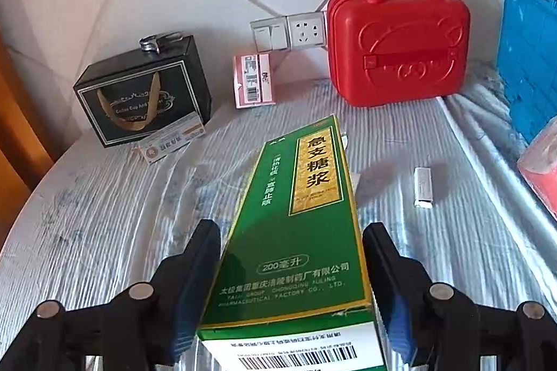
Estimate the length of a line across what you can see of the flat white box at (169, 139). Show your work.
Real size ≈ 14.6 cm
Opposite edges: (141, 155), (202, 121)
Size in pixels = sqrt((202 - 141)^2 + (155 - 121)^2) = 70 px
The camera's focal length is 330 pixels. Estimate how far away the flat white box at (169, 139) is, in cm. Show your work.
Depth = focal length * real size / size in pixels = 330 * 14.6 / 70 = 68.8 cm
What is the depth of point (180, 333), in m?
0.07
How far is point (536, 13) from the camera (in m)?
0.39
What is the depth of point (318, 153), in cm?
17.4
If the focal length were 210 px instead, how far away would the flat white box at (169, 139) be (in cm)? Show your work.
Depth = focal length * real size / size in pixels = 210 * 14.6 / 70 = 43.8 cm
